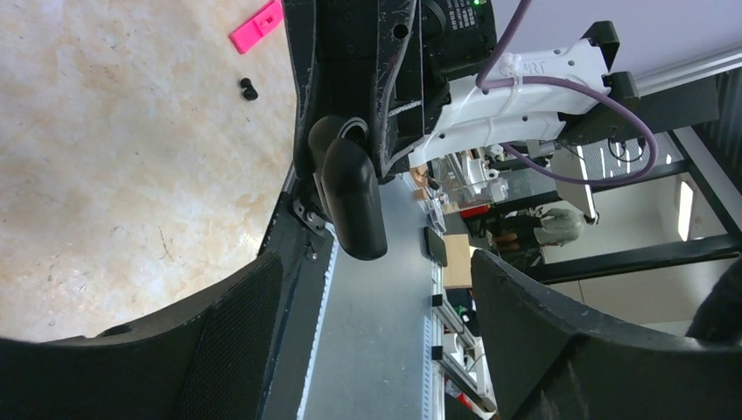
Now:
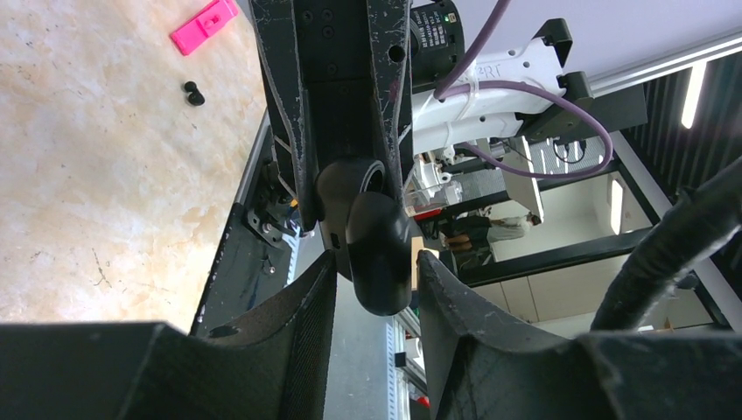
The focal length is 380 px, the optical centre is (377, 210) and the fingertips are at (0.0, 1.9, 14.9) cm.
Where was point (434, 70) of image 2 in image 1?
[465, 52]
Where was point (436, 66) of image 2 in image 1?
[465, 47]
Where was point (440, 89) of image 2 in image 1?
[479, 77]
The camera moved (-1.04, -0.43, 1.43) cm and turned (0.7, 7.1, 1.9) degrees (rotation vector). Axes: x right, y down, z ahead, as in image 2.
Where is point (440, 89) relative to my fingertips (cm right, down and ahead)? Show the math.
Match in image 1: (479, 77)
Lens distortion: small
With the camera's turn undone = (479, 77) rotated by (-0.7, -7.1, -1.9) degrees = (425, 83)
Shift in x = 425 - 440 = -15 px
Pixels from centre = 425 - 377 = 48 px
Depth = (focal length · move right - pixels from centre · move ahead) / shift = (380 · (-1.04) - 48 · 1.43) / (-15) = (-395.2 - 68.64) / (-15) = -463.84 / (-15) = 30.9 cm
Right of the camera = (x - centre x) · depth / focal length = (440 - 377) · 30.9 / 380 = 5.1 cm
Down from the camera = (y - centre y) · depth / focal length = (89 - 210) · 30.9 / 380 = -9.8 cm
Offset = (right, down, depth) - fingertips = (5.1, -9.8, 30.9) - (0.0, 1.9, 14.9) = (5.1, -11.7, 16.0) cm
Between the fingers? no
